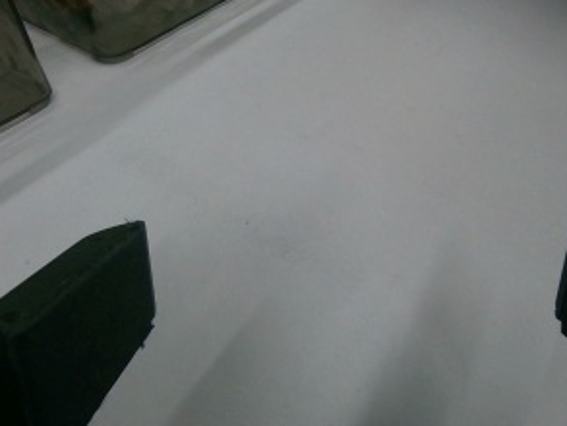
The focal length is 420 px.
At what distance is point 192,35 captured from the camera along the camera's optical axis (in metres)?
0.222

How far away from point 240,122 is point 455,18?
0.547 feet

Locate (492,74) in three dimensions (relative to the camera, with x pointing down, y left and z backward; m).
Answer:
(-0.075, -0.114, -0.218)

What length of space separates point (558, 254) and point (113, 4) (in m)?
0.209

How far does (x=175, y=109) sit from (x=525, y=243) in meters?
0.153

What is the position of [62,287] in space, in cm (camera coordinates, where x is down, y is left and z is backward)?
(1.1, 3.3, -6.6)

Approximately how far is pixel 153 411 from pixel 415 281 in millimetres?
88

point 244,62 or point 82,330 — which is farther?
point 244,62

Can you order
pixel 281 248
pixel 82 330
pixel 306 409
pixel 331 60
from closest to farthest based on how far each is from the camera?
pixel 82 330 < pixel 306 409 < pixel 281 248 < pixel 331 60

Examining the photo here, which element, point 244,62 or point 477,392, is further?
point 244,62

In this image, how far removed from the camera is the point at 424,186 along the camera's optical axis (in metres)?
0.166

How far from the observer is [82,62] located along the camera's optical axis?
20.2cm

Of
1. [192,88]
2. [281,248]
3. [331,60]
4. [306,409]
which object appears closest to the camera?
[306,409]

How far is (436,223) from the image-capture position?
0.154 m

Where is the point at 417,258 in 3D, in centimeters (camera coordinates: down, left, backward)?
(1.6, -4.7, -14.4)

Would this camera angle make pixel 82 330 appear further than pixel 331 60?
No

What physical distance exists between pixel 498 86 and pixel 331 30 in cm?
9.6

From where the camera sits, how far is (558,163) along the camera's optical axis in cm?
17.8

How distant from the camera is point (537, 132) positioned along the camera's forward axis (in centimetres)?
19.0

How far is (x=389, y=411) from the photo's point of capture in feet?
0.373

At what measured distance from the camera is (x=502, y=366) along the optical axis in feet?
0.400

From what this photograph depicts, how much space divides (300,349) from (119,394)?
50mm

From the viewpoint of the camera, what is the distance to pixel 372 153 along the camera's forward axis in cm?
17.5
